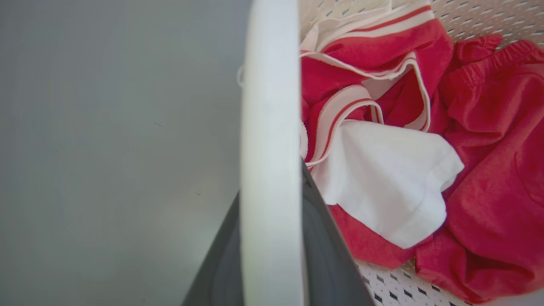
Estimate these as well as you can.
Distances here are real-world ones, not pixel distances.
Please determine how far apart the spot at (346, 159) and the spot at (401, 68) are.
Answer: 0.073 metres
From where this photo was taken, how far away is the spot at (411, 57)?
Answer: 0.139 metres
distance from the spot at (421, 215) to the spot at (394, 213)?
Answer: 0.017 metres
